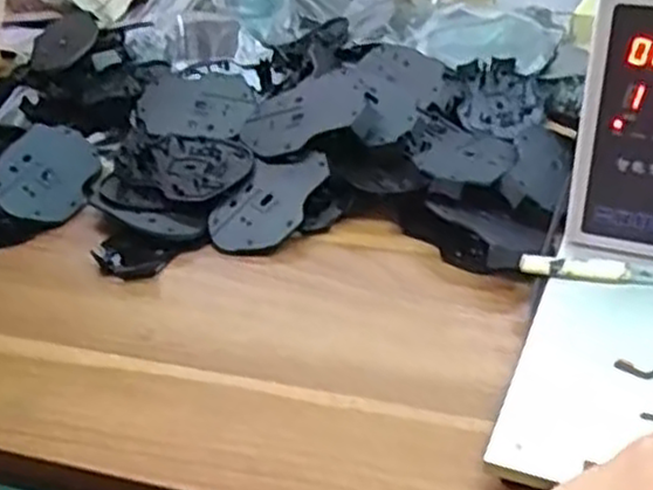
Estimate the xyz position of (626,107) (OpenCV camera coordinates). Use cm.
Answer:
(18.5, -8.5, 50.7)

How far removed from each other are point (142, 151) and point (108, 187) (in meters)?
0.04

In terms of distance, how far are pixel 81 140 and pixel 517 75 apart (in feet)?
1.35

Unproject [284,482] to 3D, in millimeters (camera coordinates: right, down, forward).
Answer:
(-24, 137, 461)

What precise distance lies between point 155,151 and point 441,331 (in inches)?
12.24

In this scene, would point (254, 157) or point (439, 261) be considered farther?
point (254, 157)

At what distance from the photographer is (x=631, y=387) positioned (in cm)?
46.1

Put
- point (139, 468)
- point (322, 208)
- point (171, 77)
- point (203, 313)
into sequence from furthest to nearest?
point (171, 77) → point (322, 208) → point (203, 313) → point (139, 468)

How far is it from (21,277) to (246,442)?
24.8 centimetres

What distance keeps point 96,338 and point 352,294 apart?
18.6cm

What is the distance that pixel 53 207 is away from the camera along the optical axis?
0.68 metres

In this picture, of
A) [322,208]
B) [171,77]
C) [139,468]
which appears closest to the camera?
[139,468]

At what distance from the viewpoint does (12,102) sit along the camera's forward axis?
78.1cm

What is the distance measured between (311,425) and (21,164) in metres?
0.36

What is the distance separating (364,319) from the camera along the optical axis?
0.56m

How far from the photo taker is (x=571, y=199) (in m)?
0.56

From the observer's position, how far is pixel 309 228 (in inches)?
25.55

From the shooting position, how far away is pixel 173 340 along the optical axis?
1.873 ft

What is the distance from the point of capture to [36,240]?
0.66m

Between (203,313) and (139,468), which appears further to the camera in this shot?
(203,313)

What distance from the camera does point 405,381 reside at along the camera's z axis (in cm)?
51.6

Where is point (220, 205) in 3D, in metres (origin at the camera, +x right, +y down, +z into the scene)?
(-0.086, -0.032, 0.657)

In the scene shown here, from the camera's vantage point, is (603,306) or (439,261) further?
(439,261)
